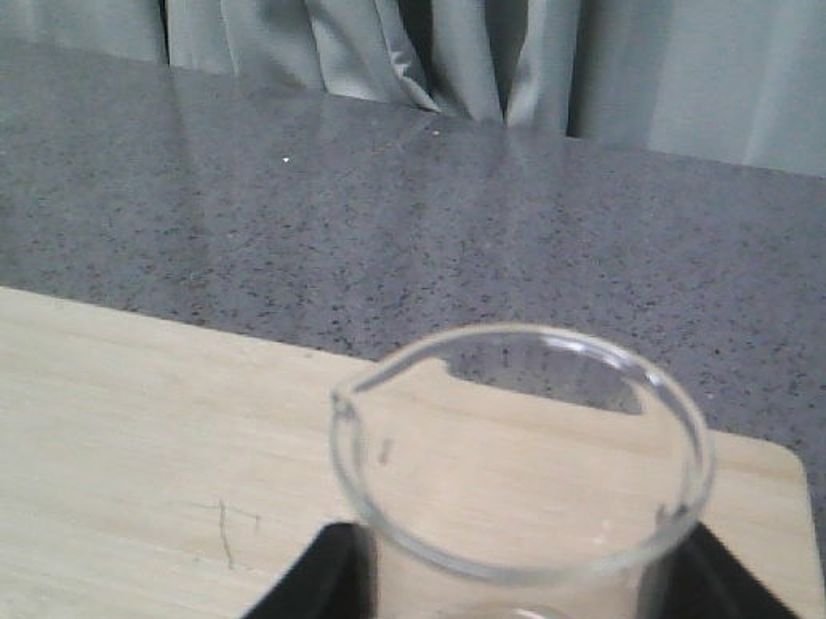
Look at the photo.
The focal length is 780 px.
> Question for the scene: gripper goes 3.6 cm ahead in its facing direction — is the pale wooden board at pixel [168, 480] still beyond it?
yep
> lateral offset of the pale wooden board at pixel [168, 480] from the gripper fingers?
3.0 in to the left
